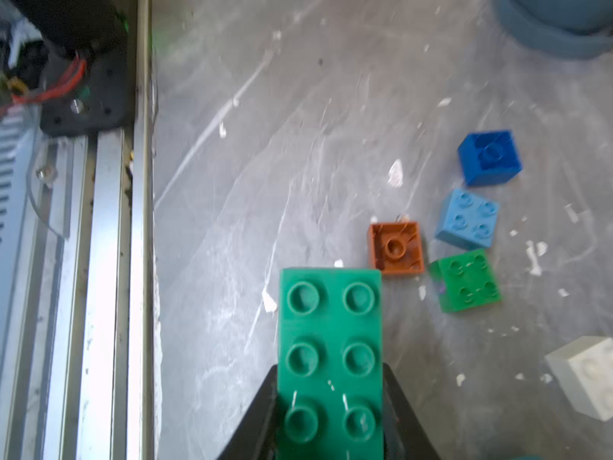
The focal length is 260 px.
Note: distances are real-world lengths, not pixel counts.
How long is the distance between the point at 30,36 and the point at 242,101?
0.750 ft

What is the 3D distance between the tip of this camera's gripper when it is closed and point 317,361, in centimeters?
2.5

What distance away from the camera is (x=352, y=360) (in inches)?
3.03

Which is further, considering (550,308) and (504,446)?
(550,308)

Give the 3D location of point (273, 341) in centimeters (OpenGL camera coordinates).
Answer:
(-2.1, -7.0, -17.6)

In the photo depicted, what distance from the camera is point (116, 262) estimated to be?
7.89 inches

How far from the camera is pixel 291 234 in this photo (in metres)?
0.20

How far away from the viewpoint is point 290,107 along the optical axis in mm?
236

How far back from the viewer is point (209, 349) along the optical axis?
0.584 feet

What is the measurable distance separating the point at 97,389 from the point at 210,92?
23.0 cm

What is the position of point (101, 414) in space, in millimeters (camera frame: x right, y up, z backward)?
(-126, -106, -169)

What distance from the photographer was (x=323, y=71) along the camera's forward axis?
0.808 feet

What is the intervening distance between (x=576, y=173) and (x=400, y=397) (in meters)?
0.25

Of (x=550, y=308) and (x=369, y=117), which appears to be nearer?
(x=550, y=308)

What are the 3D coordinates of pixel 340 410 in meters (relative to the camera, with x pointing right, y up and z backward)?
(0.010, -0.049, -0.075)

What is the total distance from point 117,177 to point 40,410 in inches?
6.03

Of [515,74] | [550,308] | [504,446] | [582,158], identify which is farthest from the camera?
[515,74]

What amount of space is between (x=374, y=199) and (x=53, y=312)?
0.785 feet

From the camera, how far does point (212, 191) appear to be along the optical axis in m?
0.21

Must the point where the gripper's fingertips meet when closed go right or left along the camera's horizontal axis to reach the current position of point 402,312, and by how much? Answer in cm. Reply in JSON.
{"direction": "right", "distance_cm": 5.9}

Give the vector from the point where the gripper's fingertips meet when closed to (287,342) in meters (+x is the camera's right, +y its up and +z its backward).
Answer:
(-0.013, 0.019, 0.015)

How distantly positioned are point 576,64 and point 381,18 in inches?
7.56

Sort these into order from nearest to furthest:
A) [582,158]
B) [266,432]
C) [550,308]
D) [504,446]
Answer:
[266,432] → [504,446] → [550,308] → [582,158]

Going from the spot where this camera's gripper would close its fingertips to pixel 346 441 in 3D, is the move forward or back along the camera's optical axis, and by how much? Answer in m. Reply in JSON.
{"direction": "back", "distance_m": 0.021}

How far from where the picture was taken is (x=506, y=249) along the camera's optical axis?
0.600ft

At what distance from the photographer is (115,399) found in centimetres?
17.3

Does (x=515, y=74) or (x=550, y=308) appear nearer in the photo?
(x=550, y=308)
